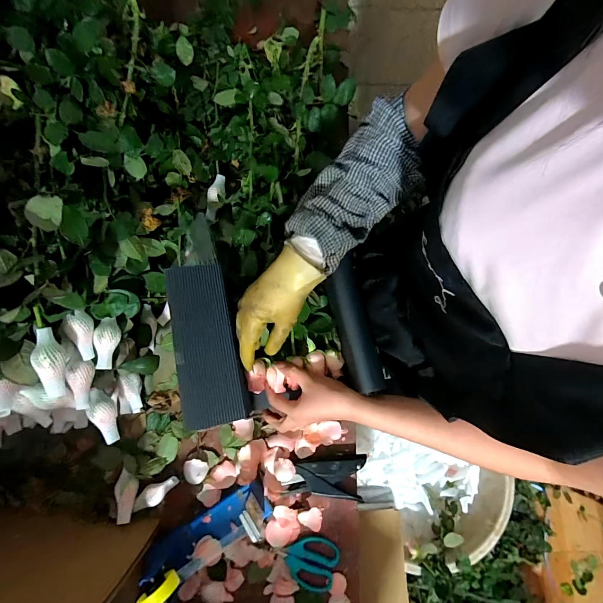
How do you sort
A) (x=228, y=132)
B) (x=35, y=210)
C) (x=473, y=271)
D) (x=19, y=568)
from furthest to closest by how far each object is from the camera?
(x=228, y=132)
(x=19, y=568)
(x=35, y=210)
(x=473, y=271)

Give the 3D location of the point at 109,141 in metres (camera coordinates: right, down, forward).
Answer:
(-0.293, -0.244, 0.486)

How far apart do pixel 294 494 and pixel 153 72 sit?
0.746 meters

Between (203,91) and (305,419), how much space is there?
68.3 centimetres

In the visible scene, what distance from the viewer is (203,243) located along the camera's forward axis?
0.465 m

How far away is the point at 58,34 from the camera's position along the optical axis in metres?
0.501

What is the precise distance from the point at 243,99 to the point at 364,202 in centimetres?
43.3

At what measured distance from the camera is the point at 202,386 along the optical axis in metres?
0.410

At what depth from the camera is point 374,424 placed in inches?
16.35

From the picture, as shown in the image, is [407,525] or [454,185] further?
[407,525]

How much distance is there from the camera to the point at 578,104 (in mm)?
170

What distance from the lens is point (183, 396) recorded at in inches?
15.52

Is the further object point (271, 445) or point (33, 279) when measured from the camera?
point (271, 445)

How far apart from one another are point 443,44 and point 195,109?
55.8 cm

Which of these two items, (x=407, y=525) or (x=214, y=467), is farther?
(x=407, y=525)

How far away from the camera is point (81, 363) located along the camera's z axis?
0.437 m

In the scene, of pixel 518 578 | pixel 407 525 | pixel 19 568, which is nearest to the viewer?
pixel 19 568

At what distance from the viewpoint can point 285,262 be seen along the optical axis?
1.312 ft

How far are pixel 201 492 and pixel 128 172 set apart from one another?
55.0cm

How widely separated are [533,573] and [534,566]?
4.5 cm

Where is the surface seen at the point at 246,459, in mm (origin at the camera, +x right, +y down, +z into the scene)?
(-95, 275, 553)

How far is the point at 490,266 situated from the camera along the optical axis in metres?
0.228

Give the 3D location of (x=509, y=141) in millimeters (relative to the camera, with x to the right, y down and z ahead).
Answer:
(131, -101, 201)
